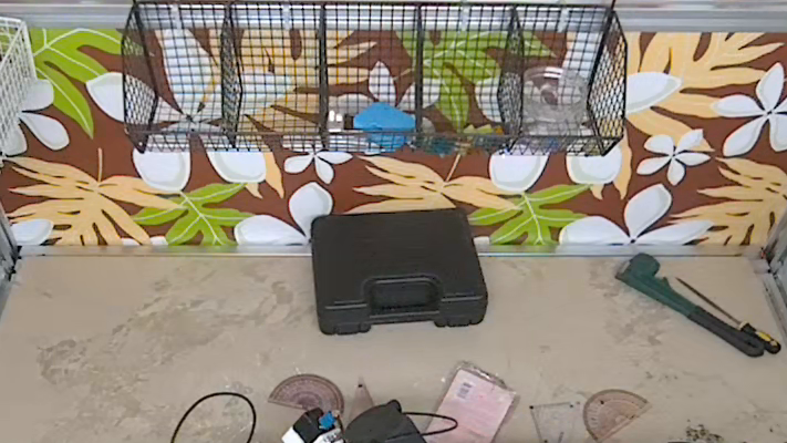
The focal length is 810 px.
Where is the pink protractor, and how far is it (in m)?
(606, 411), 1.053 m
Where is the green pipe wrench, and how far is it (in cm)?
(640, 270), 119.5 cm
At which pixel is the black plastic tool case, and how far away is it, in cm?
(369, 266), 117.1 cm
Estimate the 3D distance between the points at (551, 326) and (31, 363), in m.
0.723
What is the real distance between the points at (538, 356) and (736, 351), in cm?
27.6
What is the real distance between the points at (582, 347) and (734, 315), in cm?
23.7
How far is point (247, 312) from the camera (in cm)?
115.9
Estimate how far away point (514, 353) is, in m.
1.110
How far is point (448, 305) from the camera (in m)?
1.105
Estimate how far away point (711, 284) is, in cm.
122.4
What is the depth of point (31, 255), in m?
1.249
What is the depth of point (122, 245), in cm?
127.0
